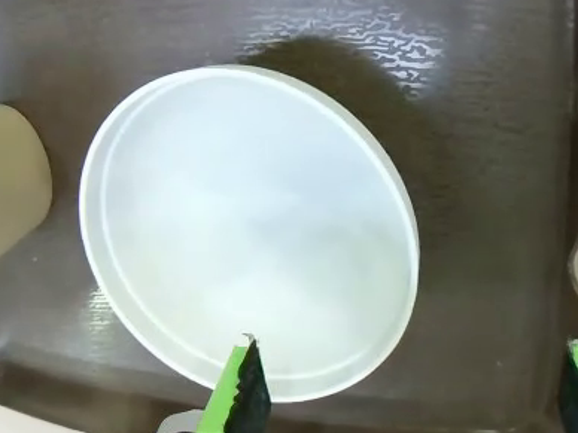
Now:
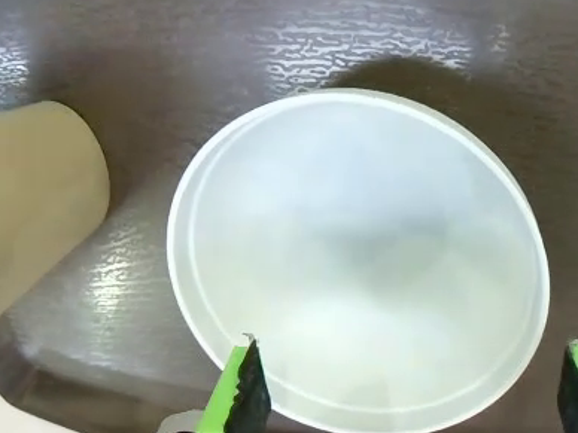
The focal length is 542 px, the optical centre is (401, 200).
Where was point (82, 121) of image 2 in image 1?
[25, 120]
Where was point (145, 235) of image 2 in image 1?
hidden
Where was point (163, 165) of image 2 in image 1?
hidden
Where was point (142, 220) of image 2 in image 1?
hidden
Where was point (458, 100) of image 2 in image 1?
[346, 74]
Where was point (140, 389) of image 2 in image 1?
[96, 375]
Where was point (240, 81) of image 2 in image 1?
[154, 72]
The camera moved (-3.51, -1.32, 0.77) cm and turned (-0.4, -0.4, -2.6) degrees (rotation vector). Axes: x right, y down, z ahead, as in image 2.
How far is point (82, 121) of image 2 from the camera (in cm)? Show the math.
Match in image 1: (25, 120)
Lens distortion: too large to triangulate
Depth ≈ 20.4 cm
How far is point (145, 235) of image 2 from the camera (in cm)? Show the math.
Match in image 1: hidden, so can't triangulate
Depth ≈ 21.9 cm
